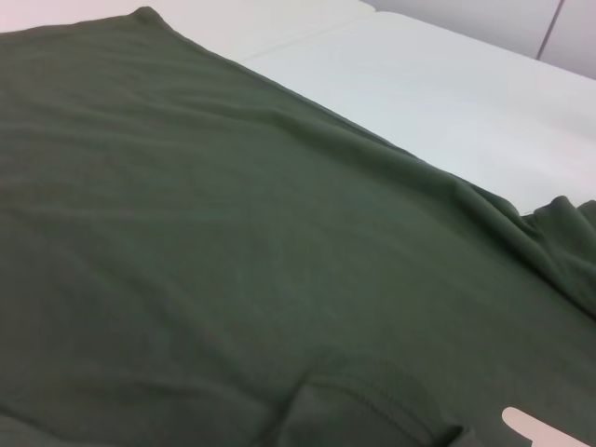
In this image, the depth of the sleeve hem at (373, 395) is roughly 0.244 m.
Comparing how far the spot at (374, 63) and the shirt at (234, 233) are from the camera, the farther is the spot at (374, 63).
Out of the spot at (169, 211) and the spot at (247, 361), closest to the camera is the spot at (247, 361).
